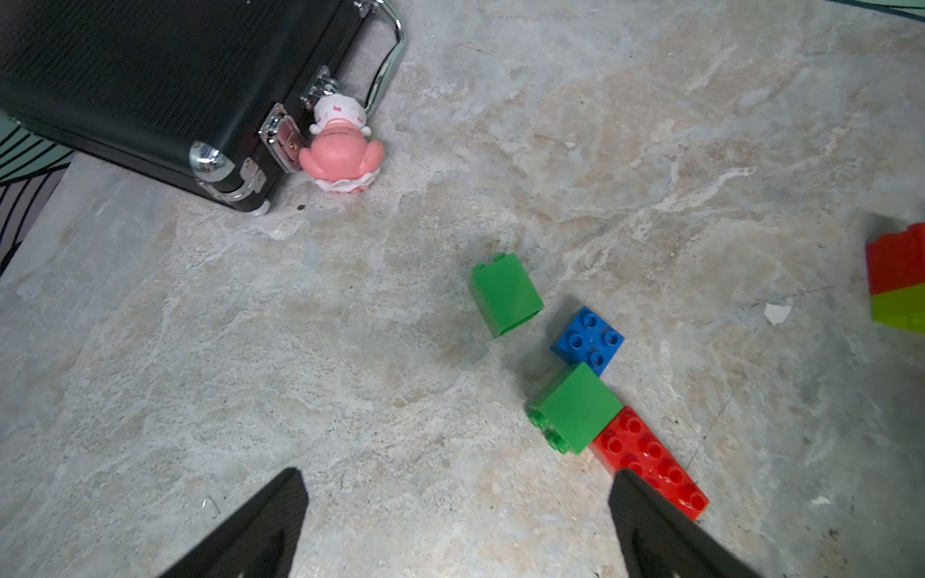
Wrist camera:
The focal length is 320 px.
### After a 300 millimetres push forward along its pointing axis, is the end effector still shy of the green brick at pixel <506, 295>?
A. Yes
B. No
B

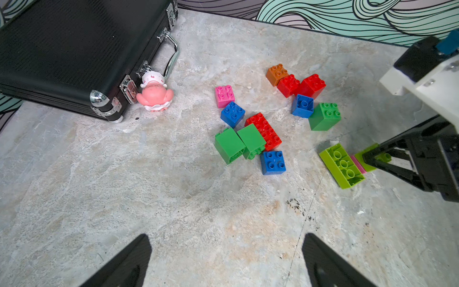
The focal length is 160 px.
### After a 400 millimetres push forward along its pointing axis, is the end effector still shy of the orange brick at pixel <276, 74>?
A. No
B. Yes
A

